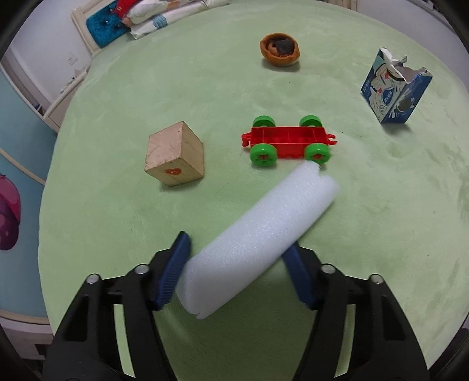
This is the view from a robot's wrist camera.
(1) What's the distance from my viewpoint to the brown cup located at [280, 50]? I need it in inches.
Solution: 7.4 inches
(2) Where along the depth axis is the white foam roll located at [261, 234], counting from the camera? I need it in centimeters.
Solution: 9.4 centimeters
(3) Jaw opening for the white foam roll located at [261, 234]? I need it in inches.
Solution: 1.3 inches
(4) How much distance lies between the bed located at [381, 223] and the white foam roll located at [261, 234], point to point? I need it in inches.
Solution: 3.7 inches
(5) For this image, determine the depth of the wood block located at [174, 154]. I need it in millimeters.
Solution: 117 millimeters
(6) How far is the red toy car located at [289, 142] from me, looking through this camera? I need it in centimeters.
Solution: 12.7 centimeters
